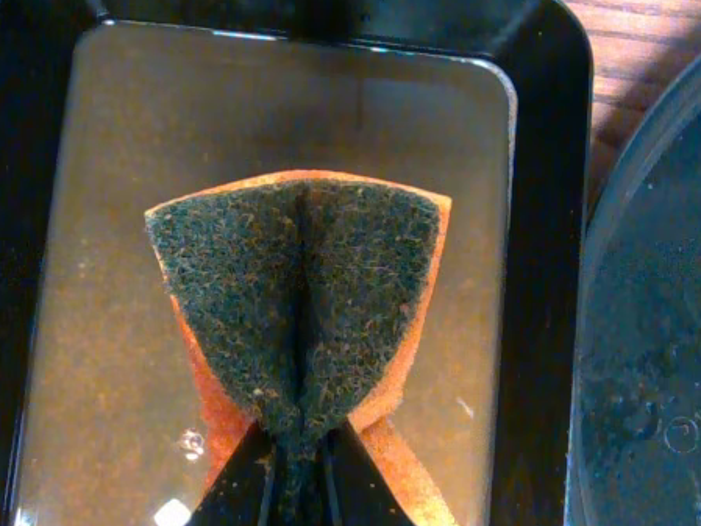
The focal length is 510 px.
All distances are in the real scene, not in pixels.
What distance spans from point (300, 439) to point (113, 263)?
0.130m

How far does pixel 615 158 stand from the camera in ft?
0.640

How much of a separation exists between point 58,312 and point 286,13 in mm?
136

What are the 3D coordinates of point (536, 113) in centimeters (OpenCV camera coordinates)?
(6.7, -5.5, 19.2)

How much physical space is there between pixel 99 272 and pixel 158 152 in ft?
0.163

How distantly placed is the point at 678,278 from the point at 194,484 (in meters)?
0.200

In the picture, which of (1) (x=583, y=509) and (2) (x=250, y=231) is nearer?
(2) (x=250, y=231)

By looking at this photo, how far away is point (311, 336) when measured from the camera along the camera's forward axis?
88 mm

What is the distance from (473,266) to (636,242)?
0.065 meters

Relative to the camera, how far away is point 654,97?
217mm

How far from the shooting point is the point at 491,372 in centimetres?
19.7

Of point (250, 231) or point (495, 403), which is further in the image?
point (495, 403)

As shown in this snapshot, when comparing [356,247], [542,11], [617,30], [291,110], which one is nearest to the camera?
[356,247]

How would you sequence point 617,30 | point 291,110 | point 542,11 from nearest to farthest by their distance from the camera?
point 542,11 < point 291,110 < point 617,30

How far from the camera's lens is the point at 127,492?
17.5 centimetres

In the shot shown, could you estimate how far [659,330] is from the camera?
0.208m

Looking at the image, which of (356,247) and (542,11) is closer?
(356,247)

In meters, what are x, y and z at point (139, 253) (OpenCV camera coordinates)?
(-0.078, -0.003, 0.180)

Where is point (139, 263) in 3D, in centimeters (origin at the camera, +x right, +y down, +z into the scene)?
(-7.8, 0.0, 18.0)

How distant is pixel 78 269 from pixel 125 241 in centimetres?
2.0

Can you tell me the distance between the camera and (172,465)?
0.584 feet

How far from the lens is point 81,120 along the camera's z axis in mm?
178

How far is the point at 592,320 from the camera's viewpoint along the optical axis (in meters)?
0.204
